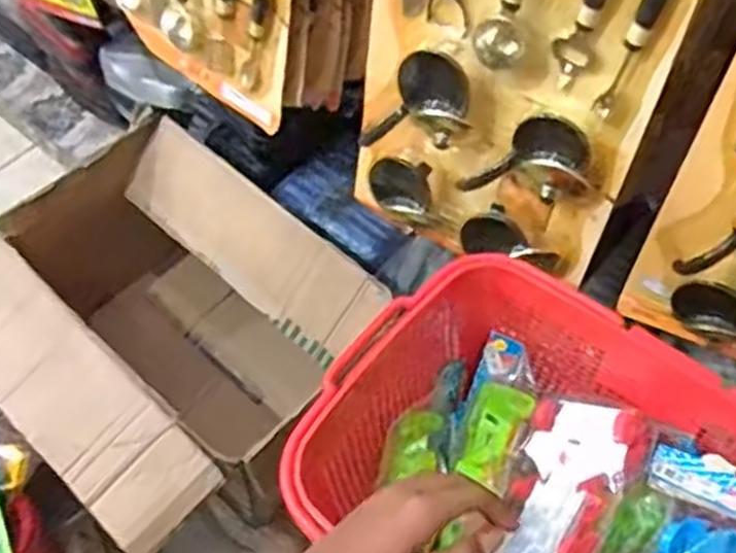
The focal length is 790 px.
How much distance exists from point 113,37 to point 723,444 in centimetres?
125.9

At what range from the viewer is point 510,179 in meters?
0.81

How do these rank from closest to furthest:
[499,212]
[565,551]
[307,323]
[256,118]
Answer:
[565,551], [499,212], [256,118], [307,323]

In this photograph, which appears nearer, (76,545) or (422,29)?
(422,29)

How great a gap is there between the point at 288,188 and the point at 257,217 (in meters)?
0.13

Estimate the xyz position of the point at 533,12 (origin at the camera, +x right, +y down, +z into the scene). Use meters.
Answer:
(0.140, -0.222, 0.666)

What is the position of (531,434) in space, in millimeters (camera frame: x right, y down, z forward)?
(145, 140, 691)

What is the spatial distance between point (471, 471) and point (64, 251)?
0.76 metres

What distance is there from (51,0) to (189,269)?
47.0 cm

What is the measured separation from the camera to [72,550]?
3.696ft

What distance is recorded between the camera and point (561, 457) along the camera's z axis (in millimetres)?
653

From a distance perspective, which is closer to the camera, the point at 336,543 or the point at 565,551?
the point at 336,543

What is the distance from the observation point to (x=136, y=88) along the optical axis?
147.0 centimetres

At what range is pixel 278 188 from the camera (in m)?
1.24

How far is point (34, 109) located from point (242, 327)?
0.86 metres

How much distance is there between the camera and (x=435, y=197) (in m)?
0.83

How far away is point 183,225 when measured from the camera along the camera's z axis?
1145 mm

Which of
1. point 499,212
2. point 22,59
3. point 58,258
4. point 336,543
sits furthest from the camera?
point 22,59

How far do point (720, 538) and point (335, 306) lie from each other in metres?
0.56

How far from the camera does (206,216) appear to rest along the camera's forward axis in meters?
1.14

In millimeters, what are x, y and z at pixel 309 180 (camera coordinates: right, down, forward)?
(-90, -147, 1224)

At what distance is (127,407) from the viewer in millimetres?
928

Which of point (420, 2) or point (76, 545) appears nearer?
point (420, 2)
